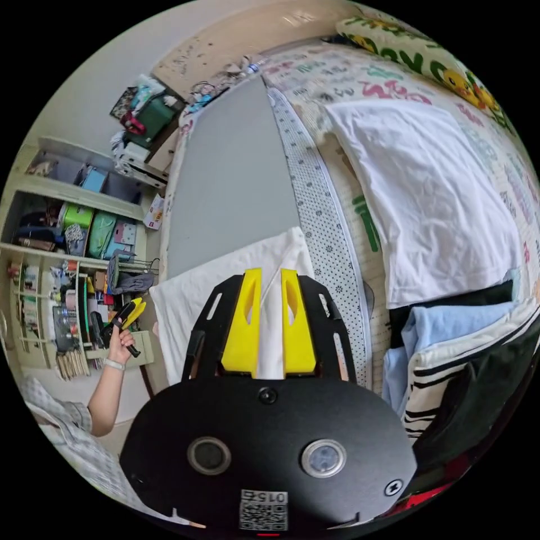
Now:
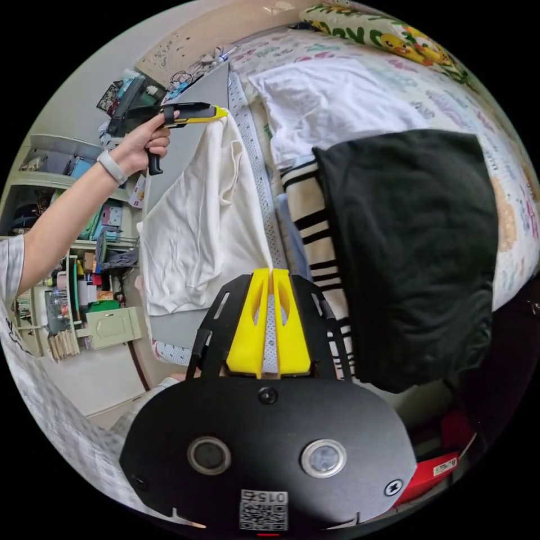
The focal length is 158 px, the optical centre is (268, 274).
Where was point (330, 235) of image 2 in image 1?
[428, 422]
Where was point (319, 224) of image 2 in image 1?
[426, 416]
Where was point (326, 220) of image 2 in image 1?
[432, 415]
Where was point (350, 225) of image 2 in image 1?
out of view
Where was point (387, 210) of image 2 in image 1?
out of view
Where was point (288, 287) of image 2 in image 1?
moved
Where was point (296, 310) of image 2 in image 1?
moved
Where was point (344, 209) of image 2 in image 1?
out of view
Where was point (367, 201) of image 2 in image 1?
out of view
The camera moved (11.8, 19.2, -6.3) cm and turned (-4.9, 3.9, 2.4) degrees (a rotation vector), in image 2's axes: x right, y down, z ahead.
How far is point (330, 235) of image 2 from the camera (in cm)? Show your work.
Same point in image 1: (428, 422)
Lens distortion: too large to triangulate
Estimated depth ≈ 15.5 cm
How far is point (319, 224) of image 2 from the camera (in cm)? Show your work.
Same point in image 1: (426, 416)
Lens distortion: too large to triangulate
Estimated depth ≈ 15.6 cm
